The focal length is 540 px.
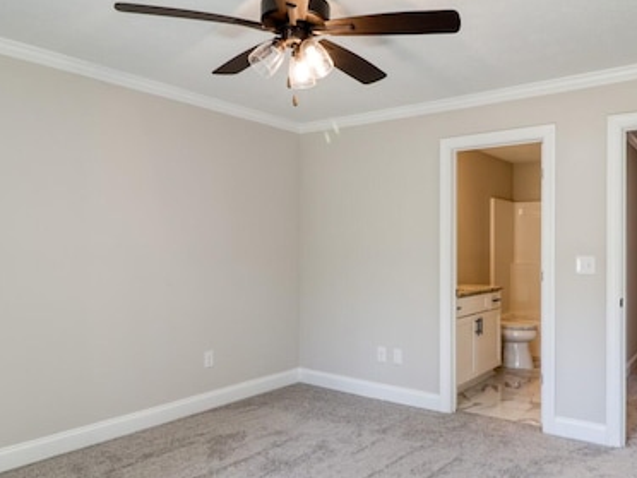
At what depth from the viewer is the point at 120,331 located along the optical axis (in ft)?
12.2

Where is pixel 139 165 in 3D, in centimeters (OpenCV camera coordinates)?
(-120, -49, 385)

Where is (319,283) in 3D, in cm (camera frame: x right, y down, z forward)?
(2, 41, 490)

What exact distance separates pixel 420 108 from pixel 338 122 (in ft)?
2.69

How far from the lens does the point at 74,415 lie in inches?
137

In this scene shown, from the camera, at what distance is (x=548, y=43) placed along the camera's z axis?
2.90 metres

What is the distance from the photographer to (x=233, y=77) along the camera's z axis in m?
3.69

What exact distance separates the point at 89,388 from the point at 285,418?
1.31 meters

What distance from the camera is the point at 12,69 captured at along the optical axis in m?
3.28

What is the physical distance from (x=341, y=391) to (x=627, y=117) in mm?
3043

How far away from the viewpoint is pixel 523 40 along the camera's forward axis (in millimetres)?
2870

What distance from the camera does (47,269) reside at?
3.39 m

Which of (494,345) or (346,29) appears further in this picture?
(494,345)

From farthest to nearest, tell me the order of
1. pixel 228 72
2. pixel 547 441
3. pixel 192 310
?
pixel 192 310, pixel 547 441, pixel 228 72

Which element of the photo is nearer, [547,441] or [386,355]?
[547,441]

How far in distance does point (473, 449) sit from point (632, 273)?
124 inches

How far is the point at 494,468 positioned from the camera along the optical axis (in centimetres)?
292

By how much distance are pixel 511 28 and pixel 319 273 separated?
9.01 ft

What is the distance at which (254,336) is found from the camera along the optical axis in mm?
4606

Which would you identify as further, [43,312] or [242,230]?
[242,230]

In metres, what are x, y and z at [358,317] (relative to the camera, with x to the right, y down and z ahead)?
(0.36, 0.68, 4.62)

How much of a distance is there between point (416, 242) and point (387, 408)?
4.36 ft

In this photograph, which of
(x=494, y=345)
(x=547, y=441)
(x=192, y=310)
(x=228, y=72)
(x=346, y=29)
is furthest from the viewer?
(x=494, y=345)
